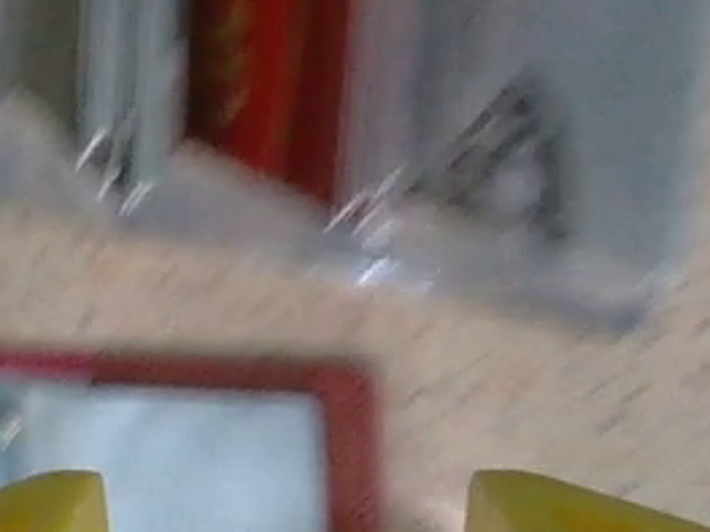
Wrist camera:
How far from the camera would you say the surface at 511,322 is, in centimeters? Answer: 21
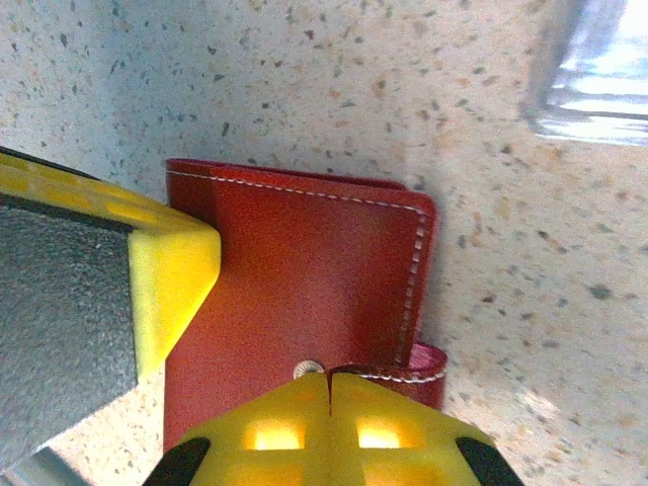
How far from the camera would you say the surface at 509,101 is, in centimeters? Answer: 8
